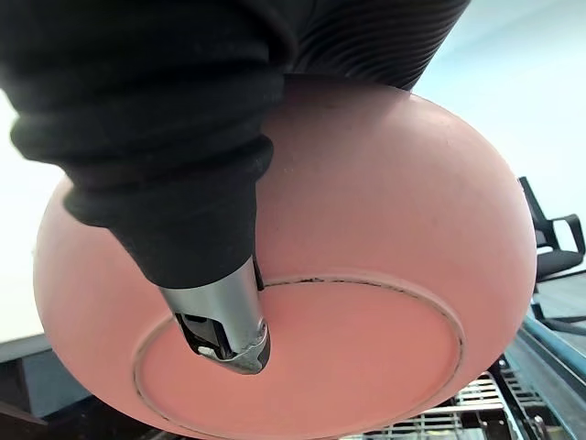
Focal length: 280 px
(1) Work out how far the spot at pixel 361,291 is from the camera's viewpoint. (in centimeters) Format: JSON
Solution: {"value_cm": 9.3}
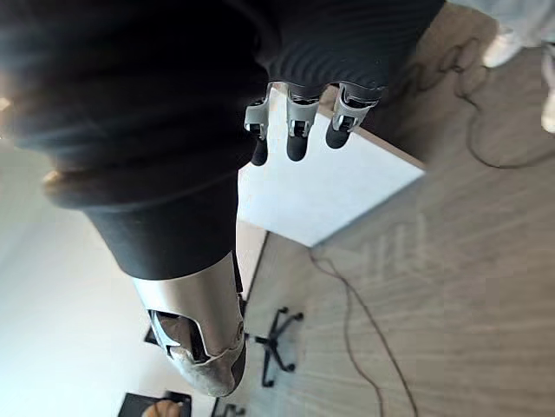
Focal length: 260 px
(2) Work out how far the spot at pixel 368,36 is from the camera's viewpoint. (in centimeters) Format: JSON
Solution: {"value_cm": 6.9}
